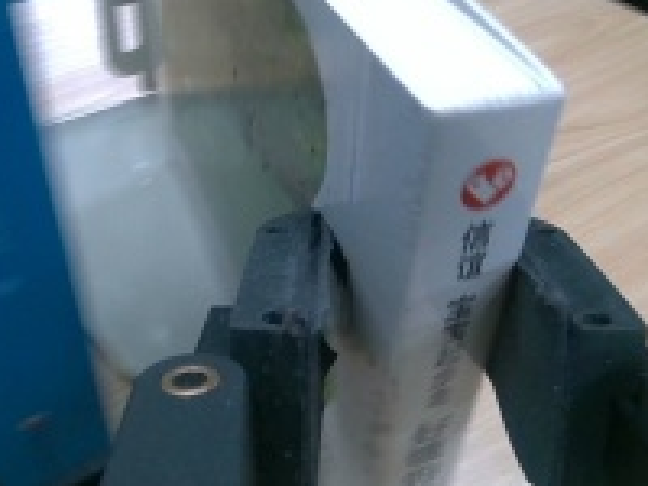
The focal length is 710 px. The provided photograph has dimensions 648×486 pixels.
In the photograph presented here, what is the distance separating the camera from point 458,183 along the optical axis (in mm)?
75

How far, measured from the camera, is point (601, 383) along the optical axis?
7.3 cm

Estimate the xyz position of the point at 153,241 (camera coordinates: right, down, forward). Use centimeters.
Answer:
(-5.7, -0.1, 23.5)

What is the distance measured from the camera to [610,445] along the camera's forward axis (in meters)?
0.07

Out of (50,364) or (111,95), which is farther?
(111,95)

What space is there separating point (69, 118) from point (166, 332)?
4.92 inches

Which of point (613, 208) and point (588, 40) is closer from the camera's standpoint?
point (613, 208)

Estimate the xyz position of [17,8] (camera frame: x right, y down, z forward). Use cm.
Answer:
(-3.8, -2.9, 8.6)

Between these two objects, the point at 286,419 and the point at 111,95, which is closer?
the point at 286,419

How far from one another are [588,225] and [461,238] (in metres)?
0.20

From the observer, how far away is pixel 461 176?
7.5 cm

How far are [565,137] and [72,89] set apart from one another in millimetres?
216

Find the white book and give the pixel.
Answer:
(439, 312)

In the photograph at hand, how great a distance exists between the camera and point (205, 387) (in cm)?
6.9

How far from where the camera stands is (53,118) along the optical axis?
0.29 m

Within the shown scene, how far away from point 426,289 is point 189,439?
3.4 cm

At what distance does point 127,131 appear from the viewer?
0.921ft

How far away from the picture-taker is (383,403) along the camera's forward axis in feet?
0.32
